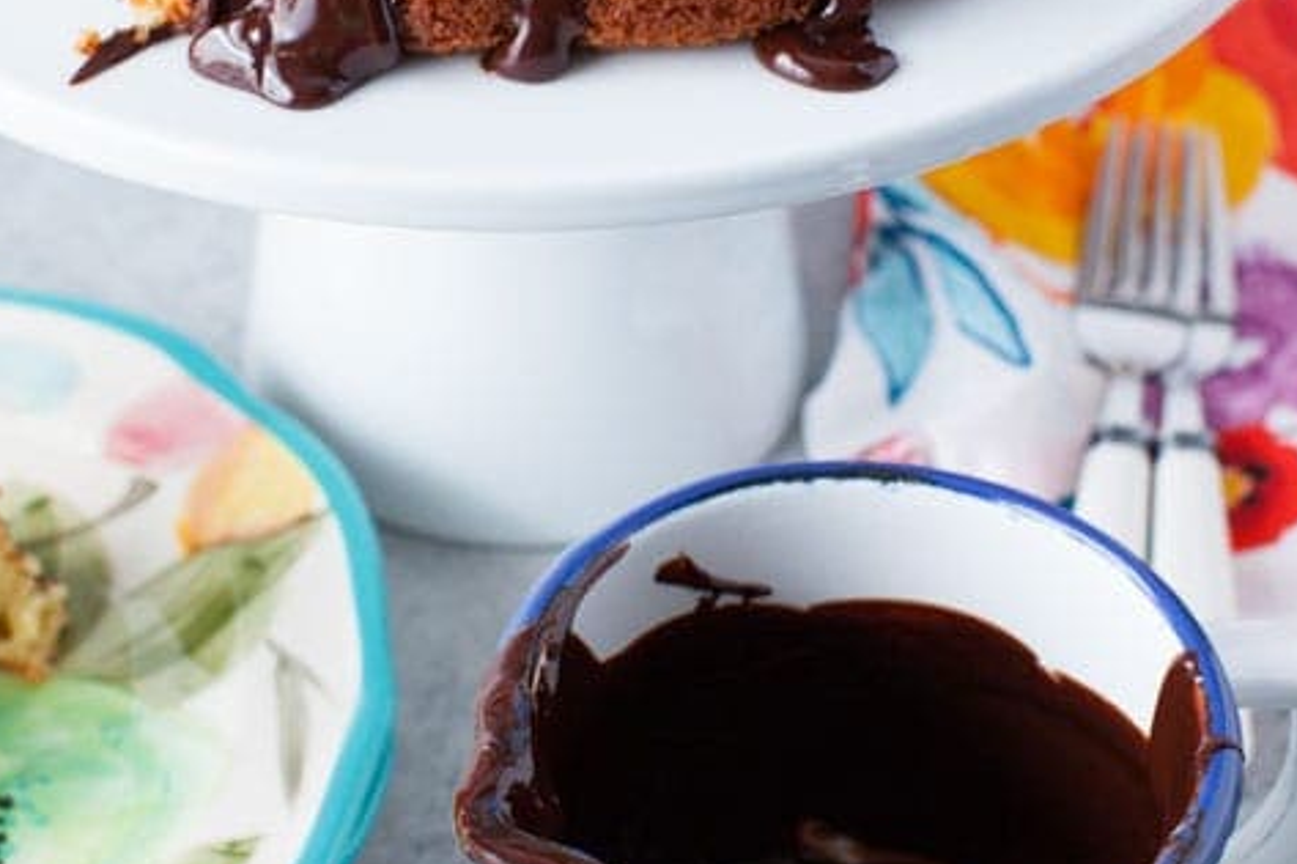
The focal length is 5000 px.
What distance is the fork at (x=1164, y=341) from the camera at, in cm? 86.1 centimeters
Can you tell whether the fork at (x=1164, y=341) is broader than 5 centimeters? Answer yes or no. no
